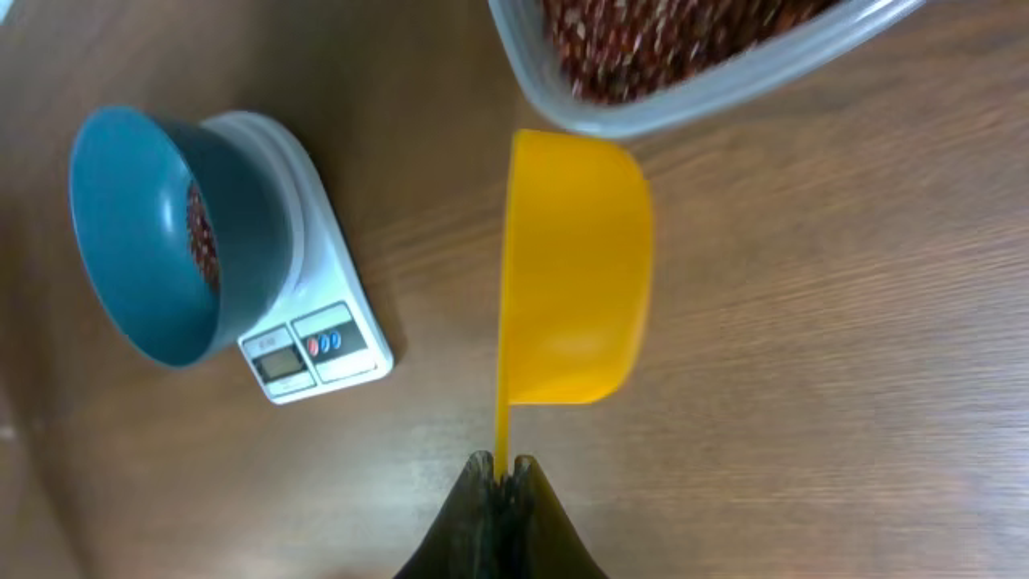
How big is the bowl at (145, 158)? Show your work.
Actual span ≈ 15.7 cm
Opposite edges: (117, 106), (234, 339)
Apparent span = √((234 - 117)² + (339 - 106)²) = 261 px
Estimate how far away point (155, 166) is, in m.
0.38
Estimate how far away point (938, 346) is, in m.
0.23
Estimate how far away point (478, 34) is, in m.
0.30
